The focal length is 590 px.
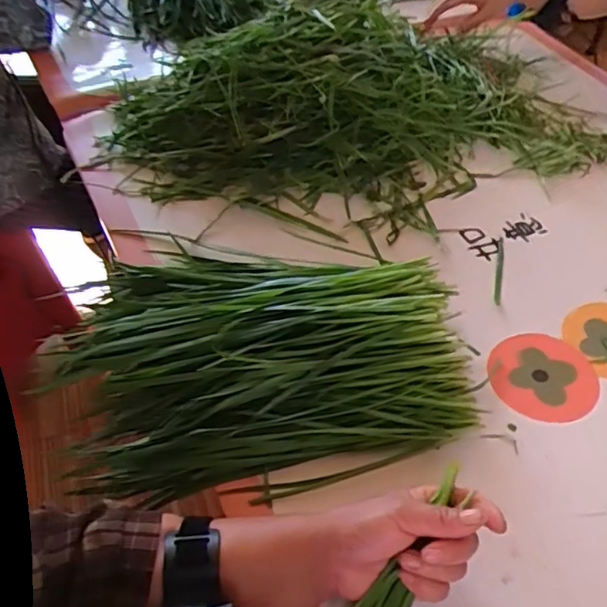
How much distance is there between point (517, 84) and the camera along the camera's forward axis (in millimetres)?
866

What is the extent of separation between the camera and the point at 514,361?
1.807 ft

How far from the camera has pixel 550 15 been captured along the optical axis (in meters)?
0.92

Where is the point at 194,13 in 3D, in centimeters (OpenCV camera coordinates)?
(-15.9, -42.5, 87.2)

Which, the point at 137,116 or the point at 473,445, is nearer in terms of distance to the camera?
the point at 473,445

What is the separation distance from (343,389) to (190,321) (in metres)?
0.14

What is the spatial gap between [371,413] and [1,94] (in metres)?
0.83

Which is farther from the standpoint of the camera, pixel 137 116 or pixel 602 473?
pixel 137 116

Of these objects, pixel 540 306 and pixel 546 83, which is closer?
pixel 540 306

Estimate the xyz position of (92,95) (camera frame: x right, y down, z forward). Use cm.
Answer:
(-28.7, -28.2, 80.7)

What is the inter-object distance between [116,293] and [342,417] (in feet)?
0.86

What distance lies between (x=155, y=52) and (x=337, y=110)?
0.37m

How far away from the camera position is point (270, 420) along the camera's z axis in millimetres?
477

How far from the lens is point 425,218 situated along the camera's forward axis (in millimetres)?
676

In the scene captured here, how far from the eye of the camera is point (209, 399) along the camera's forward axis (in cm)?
47.9

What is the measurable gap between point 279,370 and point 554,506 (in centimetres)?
23.7

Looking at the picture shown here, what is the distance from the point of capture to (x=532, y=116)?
803mm

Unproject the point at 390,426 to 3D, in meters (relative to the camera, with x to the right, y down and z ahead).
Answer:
(0.070, 0.099, 0.479)

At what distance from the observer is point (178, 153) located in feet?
2.29

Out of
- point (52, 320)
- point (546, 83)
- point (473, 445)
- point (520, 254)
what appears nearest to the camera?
point (473, 445)

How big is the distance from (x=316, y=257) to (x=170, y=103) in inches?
10.83

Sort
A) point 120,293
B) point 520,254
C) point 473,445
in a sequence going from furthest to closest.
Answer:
point 520,254 → point 120,293 → point 473,445

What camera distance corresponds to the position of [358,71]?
700mm
